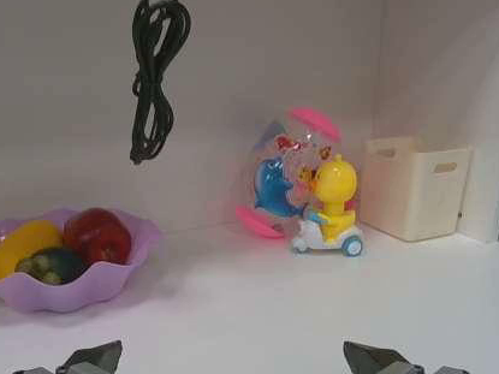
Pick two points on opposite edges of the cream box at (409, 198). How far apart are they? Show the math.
Real span: about 12.0 cm
Edge pixels: (402, 239), (418, 152)
Span in the image = sqrt((418 - 402)^2 + (239 - 152)^2) = 88 px
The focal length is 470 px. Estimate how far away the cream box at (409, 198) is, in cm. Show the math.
Distance from the camera = focal length * real span / span in the image = 470 * 12.0 / 88 = 64.1 cm
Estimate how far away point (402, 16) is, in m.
0.688
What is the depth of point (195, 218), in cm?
70.3
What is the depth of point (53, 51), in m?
0.549
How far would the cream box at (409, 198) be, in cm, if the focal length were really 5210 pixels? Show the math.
Distance from the camera = focal length * real span / span in the image = 5210 * 12.0 / 88 = 710.5 cm
